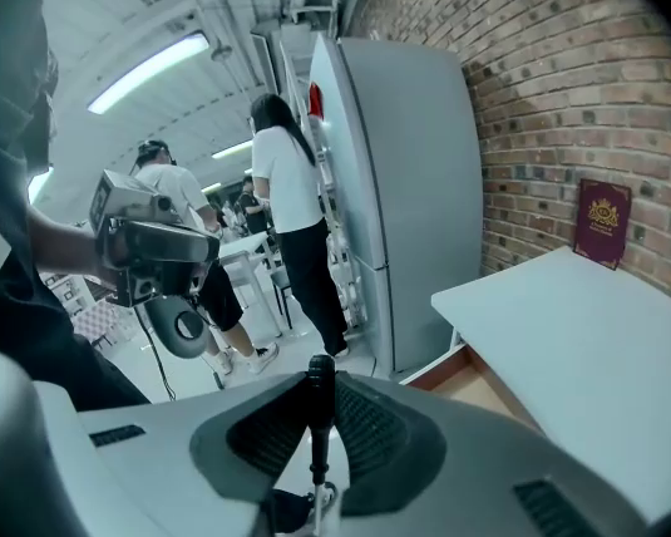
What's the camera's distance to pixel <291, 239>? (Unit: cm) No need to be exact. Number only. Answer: 92
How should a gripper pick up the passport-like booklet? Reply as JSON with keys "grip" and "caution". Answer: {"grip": "pinch it gently by its side edges", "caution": "avoid bending the cover or scraping it on the wall"}
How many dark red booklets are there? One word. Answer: One
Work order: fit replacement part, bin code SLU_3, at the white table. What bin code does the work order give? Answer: Bin code SLU_3
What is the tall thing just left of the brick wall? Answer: It is a grey fridge.
